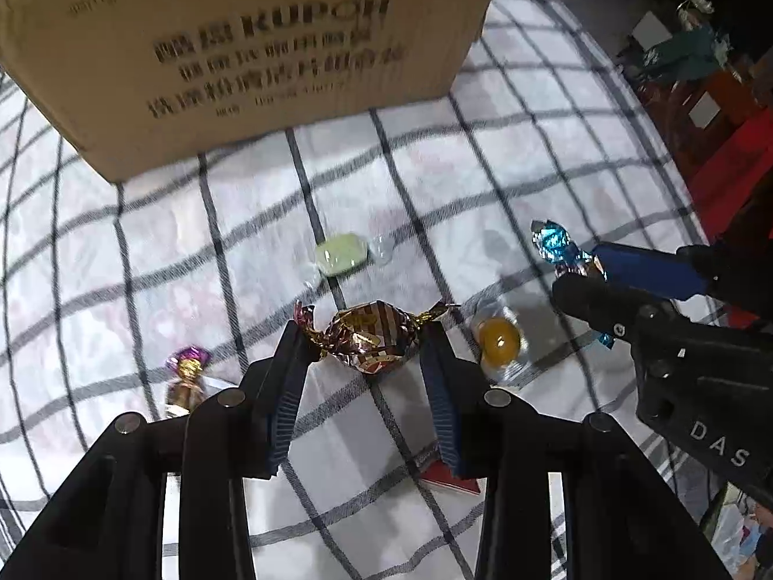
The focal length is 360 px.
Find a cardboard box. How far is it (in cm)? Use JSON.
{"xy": [197, 5], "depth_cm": 10.3}
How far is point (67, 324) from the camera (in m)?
0.16
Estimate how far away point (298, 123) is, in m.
0.21
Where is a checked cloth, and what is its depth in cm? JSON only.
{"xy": [74, 280], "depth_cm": 16.9}
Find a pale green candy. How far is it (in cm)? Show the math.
Position in the image: (340, 253)
Edges: (315, 262), (366, 245)
Apparent size = sqrt((366 - 315)^2 + (262 - 245)^2) = 54 px
Real size: about 2.8 cm
Distance = focal length * real size / apparent size = 360 * 2.8 / 54 = 18.7 cm
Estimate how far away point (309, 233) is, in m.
0.20
